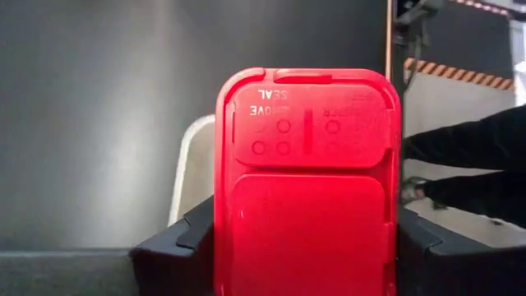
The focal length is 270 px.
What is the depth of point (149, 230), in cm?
23.8
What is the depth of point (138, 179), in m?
0.24
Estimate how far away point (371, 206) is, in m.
0.06
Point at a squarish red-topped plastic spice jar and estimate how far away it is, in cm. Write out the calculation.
Pixel: (306, 185)
Endpoints: (215, 181), (398, 183)
Size in pixels = sqrt((398 - 215)^2 + (183 - 181)^2) = 183 px
Actual size: about 4.6 cm
Distance from the camera = focal length * actual size / size in pixels = 270 * 4.6 / 183 = 6.8 cm
